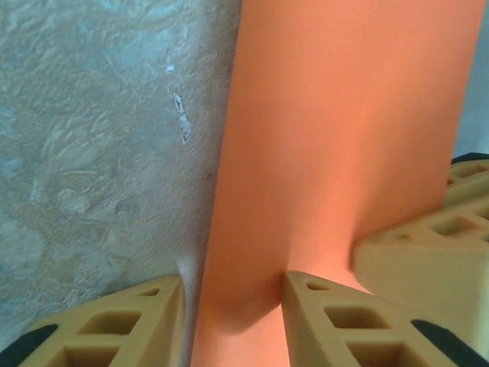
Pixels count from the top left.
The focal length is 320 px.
In the gripper's own coordinates, how far up or down is the orange sheet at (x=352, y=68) from its approach axis? A rough figure will do.
=> up by 6 centimeters
Gripper needs to go left or right to reach the small white scuff at (x=185, y=125)?
=> left
Tell me whether the jaws would still fall short of the orange sheet once pushed 3.8 centimeters along their axis.
=> nope
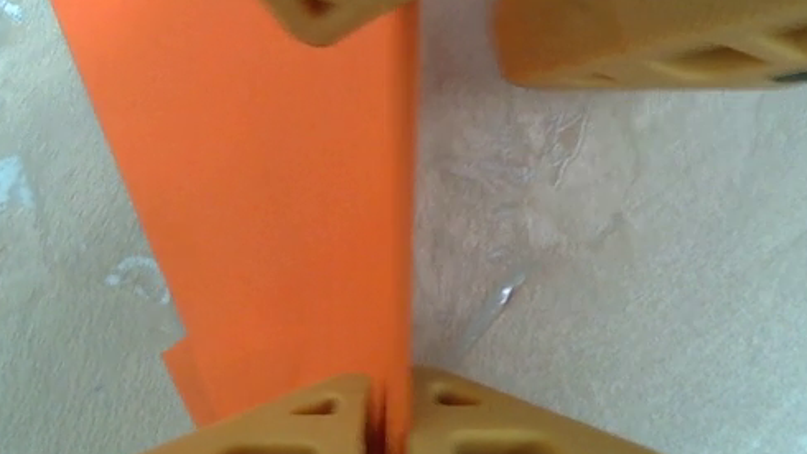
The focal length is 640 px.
In the gripper's own coordinates, how far up or down is the orange sheet at (x=261, y=145) from its approach axis? A rough figure will do.
=> up by 2 centimeters
Gripper needs to go left or right to reach the orange sheet at (x=261, y=145)?
=> left
Tell me whether the jaws would still fall short of the orange sheet at (x=261, y=145) once pushed 2 centimeters along their axis.
=> yep
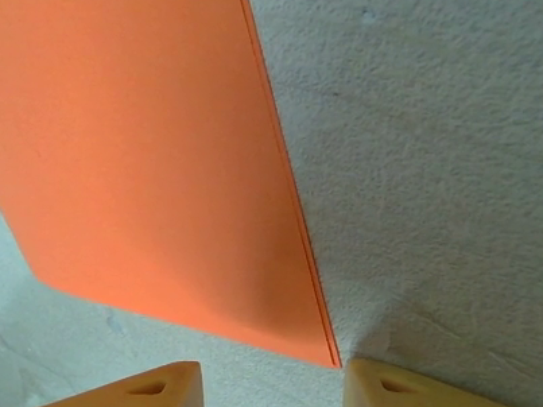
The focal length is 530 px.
In the gripper's own coordinates, how far up or down is the orange sheet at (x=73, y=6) from its approach axis? A rough figure will do.
=> up by 6 centimeters
Gripper needs to go left or right to reach the orange sheet?
=> left
